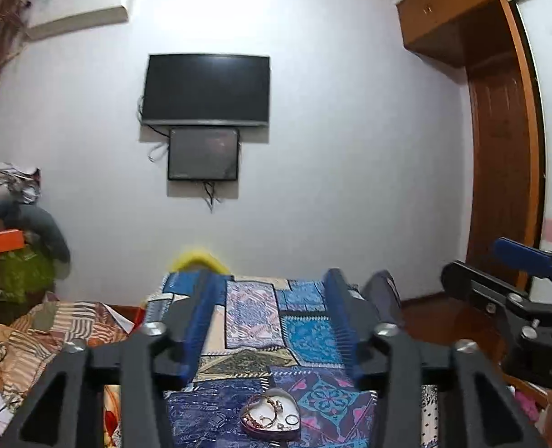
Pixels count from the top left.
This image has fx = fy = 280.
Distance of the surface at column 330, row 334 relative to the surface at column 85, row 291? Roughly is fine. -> Around 1.6 metres.
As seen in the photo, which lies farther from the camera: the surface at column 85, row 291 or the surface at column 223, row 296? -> It would be the surface at column 85, row 291.
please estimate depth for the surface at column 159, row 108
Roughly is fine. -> 1.4 metres.
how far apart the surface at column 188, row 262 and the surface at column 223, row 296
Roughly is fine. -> I get 0.7 metres.
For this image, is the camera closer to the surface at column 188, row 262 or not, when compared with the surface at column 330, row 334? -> Nope
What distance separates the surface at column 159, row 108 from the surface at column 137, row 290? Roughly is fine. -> It's about 1.1 metres.
